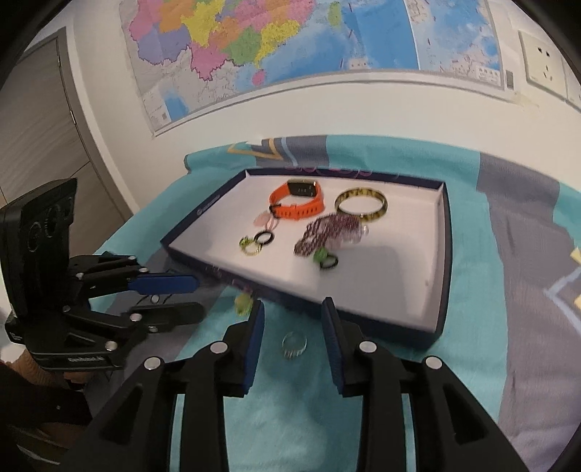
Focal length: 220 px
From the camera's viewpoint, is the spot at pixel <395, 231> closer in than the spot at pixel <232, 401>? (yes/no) no
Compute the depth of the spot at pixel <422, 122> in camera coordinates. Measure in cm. 24.7 cm
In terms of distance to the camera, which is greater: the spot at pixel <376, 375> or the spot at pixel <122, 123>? the spot at pixel <122, 123>
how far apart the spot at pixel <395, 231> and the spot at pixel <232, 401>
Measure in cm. 20.8 cm
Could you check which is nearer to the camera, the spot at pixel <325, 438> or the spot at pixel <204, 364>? the spot at pixel <204, 364>
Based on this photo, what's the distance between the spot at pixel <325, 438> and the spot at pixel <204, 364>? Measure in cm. 9.5 cm
